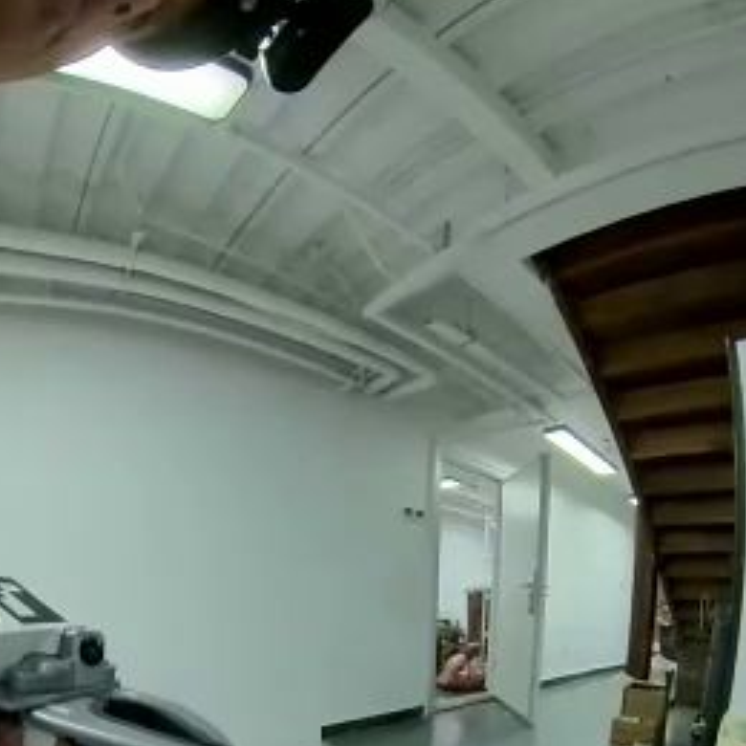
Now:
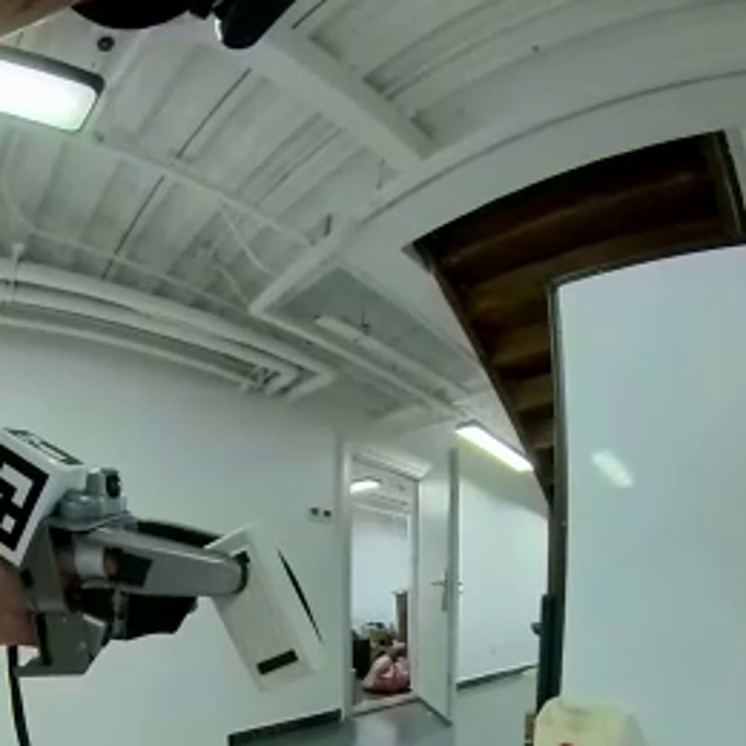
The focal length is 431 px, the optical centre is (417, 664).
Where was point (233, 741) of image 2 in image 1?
[326, 733]
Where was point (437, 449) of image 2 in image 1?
[526, 452]
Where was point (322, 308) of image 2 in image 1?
[433, 312]
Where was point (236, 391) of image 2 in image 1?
[338, 390]
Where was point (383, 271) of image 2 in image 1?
[499, 280]
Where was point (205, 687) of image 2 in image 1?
[302, 679]
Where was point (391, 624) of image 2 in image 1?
[458, 621]
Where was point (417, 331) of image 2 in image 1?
[519, 336]
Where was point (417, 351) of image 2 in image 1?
[515, 355]
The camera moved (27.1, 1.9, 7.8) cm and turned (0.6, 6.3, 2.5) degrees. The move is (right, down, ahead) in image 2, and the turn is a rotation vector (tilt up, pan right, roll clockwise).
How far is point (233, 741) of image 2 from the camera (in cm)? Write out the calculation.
Match in image 1: (326, 733)
Lens distortion: too large to triangulate
Estimated depth ≈ 247.1 cm
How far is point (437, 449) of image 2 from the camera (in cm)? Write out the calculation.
Match in image 1: (526, 452)
Lens distortion: too large to triangulate
Estimated depth ≈ 376.9 cm
